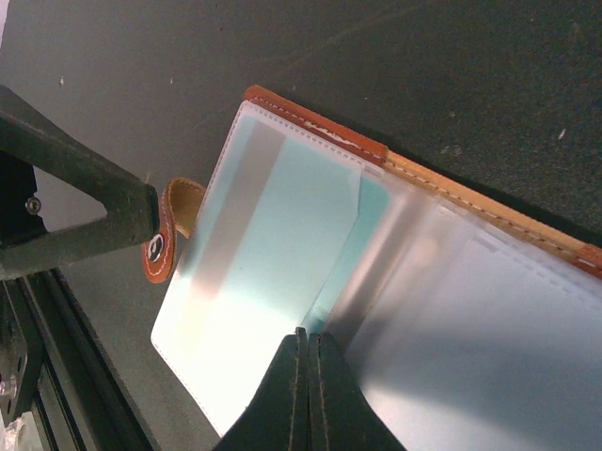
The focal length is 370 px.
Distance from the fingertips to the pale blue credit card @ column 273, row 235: 3 cm.
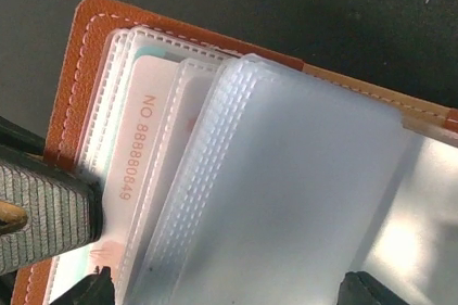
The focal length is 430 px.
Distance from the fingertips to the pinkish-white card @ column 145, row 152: 4 cm.
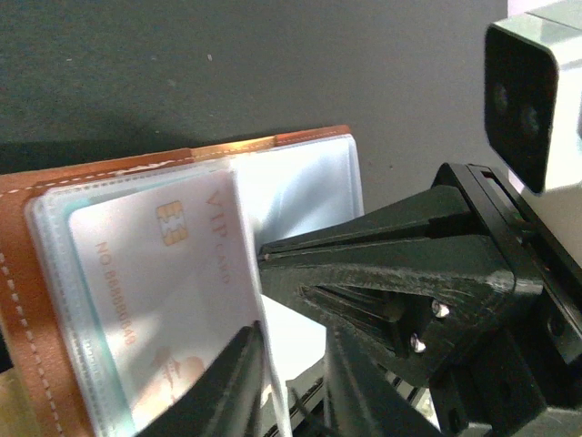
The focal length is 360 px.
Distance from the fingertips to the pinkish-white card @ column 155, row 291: 4 cm.
